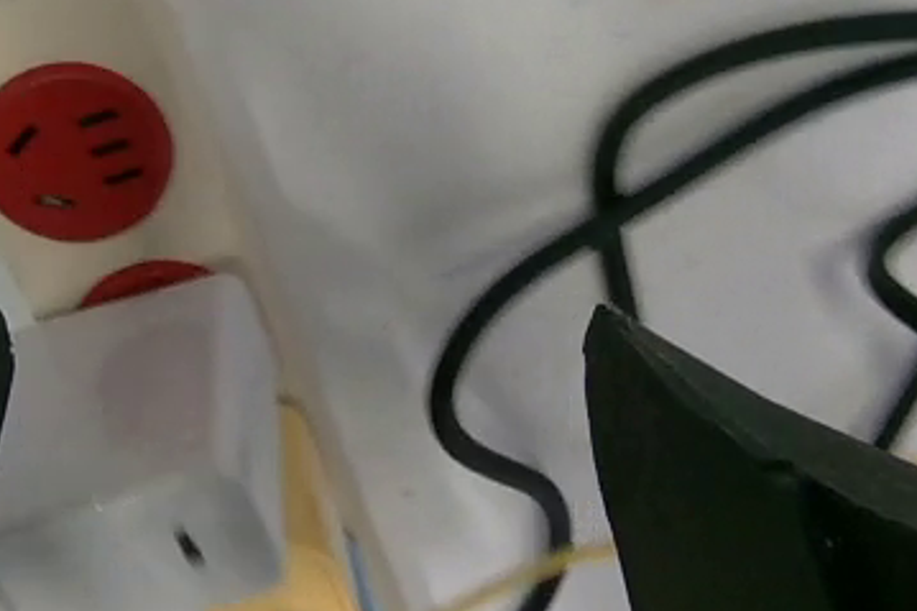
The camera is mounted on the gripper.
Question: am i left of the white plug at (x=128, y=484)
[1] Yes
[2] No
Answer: 2

